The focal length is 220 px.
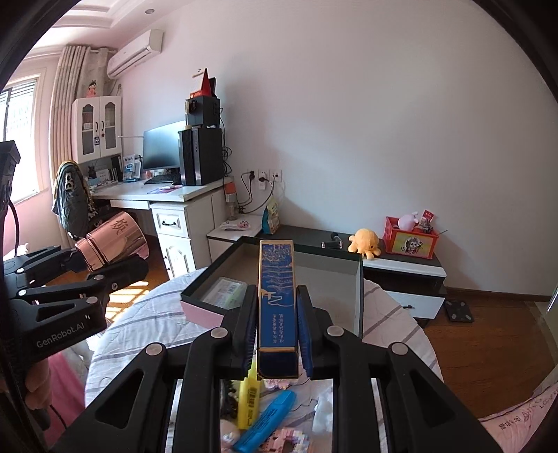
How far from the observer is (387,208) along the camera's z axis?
1.239 meters

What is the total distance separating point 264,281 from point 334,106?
4.384 ft

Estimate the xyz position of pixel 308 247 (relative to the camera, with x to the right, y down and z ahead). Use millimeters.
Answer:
(71, 19, 457)

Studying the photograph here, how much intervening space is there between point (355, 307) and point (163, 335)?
32.4 centimetres

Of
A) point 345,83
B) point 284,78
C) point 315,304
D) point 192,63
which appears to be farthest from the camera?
point 192,63

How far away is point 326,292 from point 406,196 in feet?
3.690

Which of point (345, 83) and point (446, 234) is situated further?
point (446, 234)

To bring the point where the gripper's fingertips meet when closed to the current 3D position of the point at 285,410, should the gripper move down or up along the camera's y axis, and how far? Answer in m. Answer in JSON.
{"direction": "down", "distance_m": 0.156}

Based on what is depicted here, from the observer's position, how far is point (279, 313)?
10.0 cm

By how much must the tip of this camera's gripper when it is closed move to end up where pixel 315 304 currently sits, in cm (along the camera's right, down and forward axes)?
(7.2, 8.1, 24.0)

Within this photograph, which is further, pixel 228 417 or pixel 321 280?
pixel 321 280

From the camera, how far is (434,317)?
39.57 inches

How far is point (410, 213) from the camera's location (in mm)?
1194

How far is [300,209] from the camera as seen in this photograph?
1.432 meters

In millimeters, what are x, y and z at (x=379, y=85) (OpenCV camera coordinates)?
(637, -931, 945)

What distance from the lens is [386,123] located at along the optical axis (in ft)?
3.388

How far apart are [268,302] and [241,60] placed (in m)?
1.659

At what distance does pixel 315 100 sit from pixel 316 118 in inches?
4.85

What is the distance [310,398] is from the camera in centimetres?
20.9

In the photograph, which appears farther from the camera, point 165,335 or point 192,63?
point 192,63

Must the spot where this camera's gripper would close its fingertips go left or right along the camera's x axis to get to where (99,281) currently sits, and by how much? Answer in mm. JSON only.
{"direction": "left", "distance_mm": 106}

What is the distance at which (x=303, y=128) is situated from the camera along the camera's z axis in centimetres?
121.1

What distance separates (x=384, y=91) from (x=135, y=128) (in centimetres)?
217.2

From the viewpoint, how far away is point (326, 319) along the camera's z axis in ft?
0.295

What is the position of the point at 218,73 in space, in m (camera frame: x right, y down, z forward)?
(-0.412, -1.222, 1.195)

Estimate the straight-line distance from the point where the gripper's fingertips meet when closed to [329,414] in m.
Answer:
0.156

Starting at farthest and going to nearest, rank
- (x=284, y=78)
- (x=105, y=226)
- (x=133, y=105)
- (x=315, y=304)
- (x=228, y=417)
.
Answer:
(x=133, y=105)
(x=284, y=78)
(x=315, y=304)
(x=228, y=417)
(x=105, y=226)
